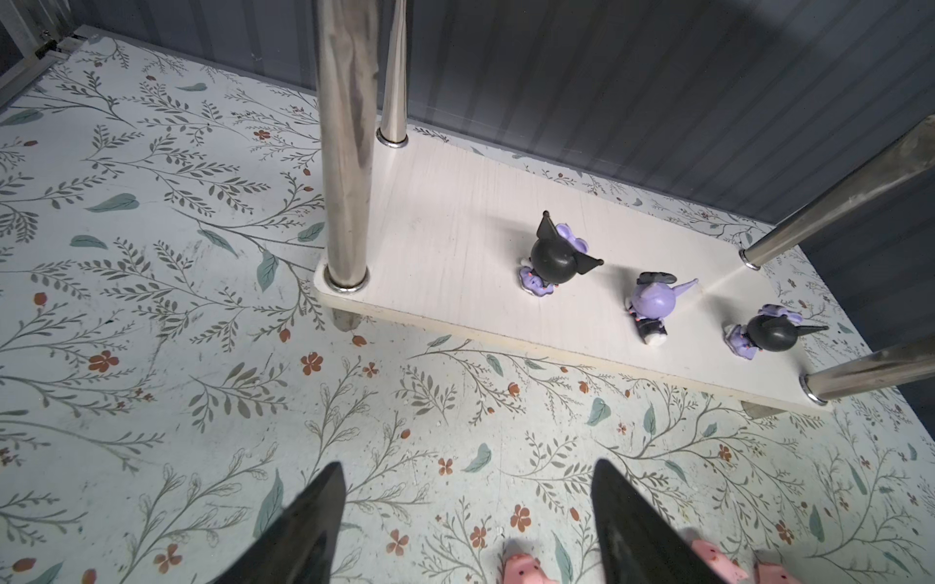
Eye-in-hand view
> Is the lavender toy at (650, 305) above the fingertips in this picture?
Yes
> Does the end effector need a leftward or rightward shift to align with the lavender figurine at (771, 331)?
Right
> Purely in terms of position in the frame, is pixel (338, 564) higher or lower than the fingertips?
Lower
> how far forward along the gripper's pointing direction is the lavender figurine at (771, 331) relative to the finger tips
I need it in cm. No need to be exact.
18 centimeters
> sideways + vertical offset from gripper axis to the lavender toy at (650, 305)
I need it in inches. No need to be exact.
Right by 6 inches and down by 2 inches
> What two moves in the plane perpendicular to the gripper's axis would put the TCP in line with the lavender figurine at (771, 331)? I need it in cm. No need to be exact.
Right by 27 centimeters and down by 7 centimeters
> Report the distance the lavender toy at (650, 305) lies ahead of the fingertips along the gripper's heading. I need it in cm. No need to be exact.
18 centimeters
